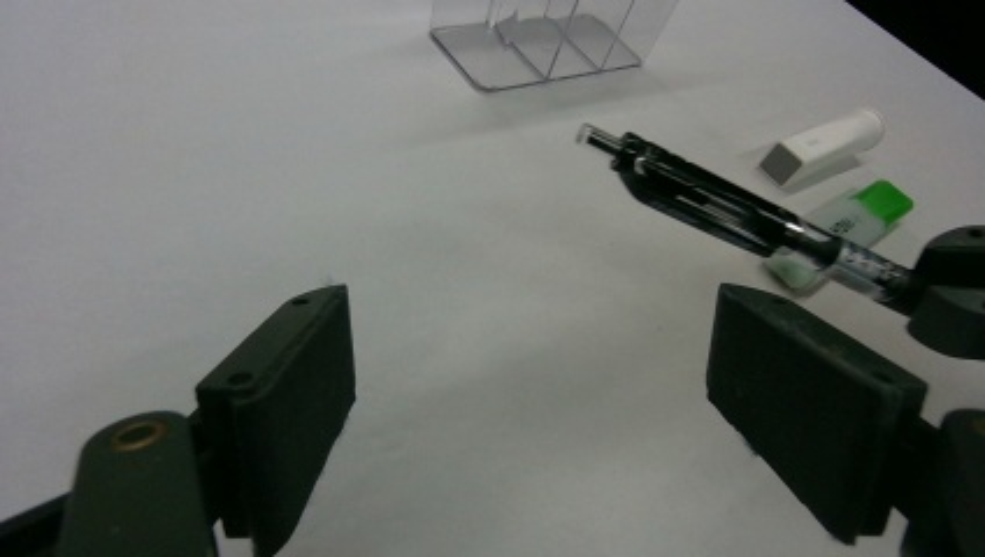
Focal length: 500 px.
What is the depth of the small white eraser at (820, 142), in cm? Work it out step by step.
Real size ≈ 2.2 cm
Endpoints: (814, 128), (830, 164)
Apparent size = √((830 - 814)² + (164 - 128)²) = 39 px
Depth = focal length · real size / apparent size = 500 · 2.2 / 39 = 28.2 cm
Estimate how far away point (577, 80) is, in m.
0.285
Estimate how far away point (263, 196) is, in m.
0.183
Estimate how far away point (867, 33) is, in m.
0.456
